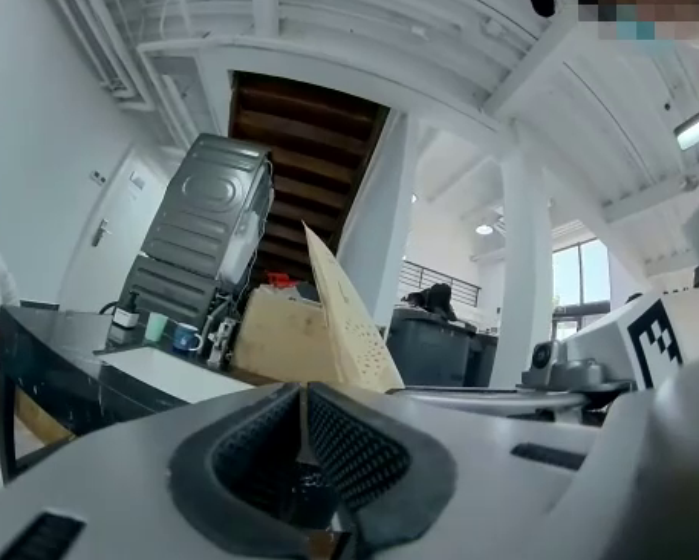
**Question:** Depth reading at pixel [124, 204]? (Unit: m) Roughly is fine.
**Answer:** Depth: 1.8 metres.

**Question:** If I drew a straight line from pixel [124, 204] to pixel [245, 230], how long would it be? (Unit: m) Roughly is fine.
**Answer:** 2.1 metres or so.

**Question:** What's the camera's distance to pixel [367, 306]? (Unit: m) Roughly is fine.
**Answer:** 1.3 metres or so.

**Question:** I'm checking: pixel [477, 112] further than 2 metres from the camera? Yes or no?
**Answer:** no

